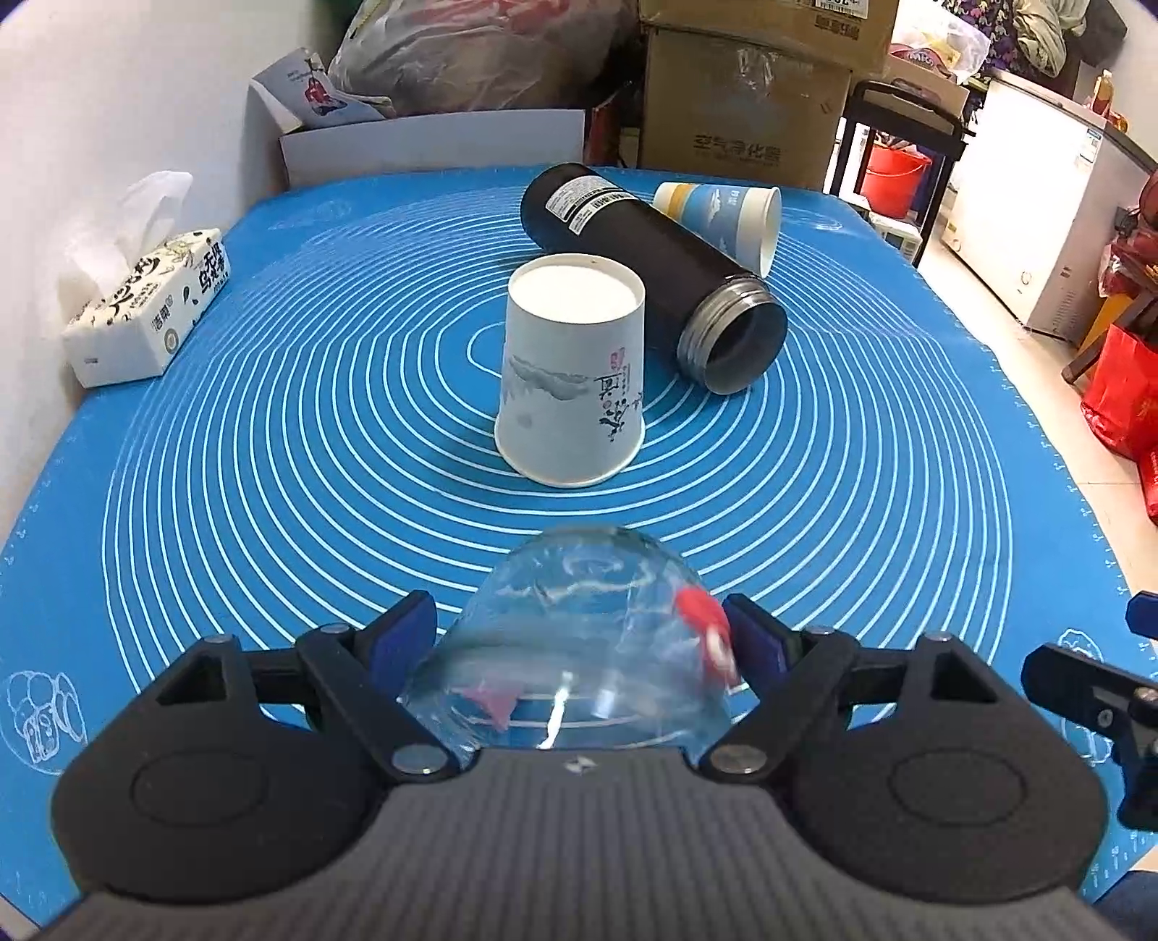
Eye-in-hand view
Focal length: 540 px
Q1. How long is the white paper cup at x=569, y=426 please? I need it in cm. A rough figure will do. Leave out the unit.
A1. 10

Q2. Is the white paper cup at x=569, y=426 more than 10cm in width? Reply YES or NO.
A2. NO.

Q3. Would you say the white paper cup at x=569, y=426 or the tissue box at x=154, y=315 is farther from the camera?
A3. tissue box

